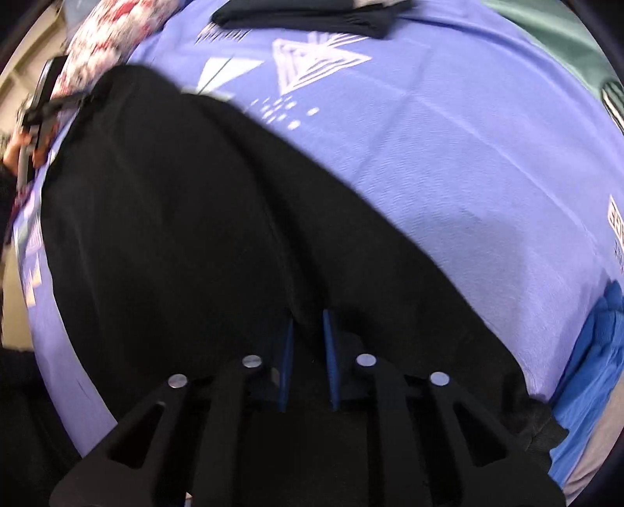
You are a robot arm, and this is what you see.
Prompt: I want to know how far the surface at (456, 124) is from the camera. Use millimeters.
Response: roughly 138 millimeters

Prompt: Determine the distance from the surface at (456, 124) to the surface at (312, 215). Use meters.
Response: roughly 0.133 meters

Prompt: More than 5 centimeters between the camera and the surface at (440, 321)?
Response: yes

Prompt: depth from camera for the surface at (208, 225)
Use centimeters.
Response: roughly 16.3 centimeters

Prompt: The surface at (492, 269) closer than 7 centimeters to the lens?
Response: no

